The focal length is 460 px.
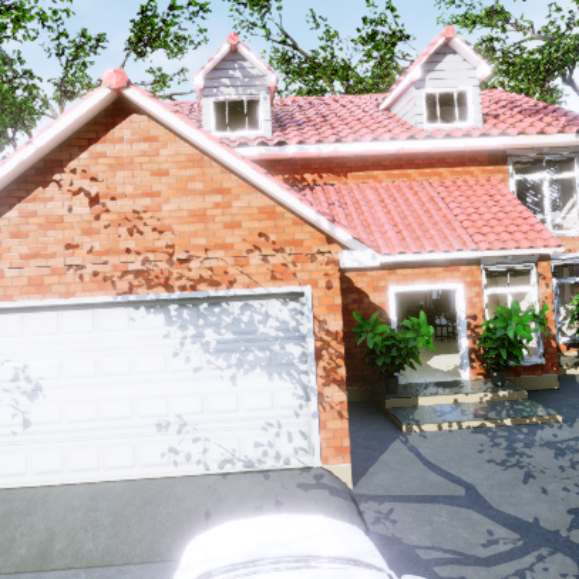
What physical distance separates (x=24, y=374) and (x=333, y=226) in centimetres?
482

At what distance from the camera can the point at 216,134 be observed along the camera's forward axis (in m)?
12.1

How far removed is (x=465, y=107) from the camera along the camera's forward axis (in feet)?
44.6

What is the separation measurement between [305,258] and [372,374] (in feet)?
16.8

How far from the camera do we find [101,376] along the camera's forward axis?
6437 millimetres

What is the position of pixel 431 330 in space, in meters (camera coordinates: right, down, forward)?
(2.86, 0.77, 9.68)

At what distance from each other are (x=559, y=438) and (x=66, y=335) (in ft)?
27.1

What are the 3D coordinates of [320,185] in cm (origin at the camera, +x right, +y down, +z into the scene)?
(84, -295, 1252)

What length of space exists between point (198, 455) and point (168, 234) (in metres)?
3.19

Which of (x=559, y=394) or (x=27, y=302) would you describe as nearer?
(x=27, y=302)

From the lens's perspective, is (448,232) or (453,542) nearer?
(453,542)

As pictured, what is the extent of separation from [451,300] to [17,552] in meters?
21.2

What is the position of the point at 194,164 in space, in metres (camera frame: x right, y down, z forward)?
(-1.38, -1.83, 6.31)

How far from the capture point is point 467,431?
8.88 meters

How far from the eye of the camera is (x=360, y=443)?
847 cm

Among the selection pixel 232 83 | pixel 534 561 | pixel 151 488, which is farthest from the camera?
pixel 232 83

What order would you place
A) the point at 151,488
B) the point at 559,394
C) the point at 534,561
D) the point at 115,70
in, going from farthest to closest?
the point at 559,394
the point at 151,488
the point at 115,70
the point at 534,561

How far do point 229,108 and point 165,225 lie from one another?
7.41 metres

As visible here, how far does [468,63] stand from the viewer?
1286cm

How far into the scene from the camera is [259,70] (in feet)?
39.9

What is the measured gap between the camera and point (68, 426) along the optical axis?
6425 millimetres

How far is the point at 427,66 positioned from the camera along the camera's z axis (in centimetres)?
1272

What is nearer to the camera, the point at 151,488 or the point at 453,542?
the point at 453,542
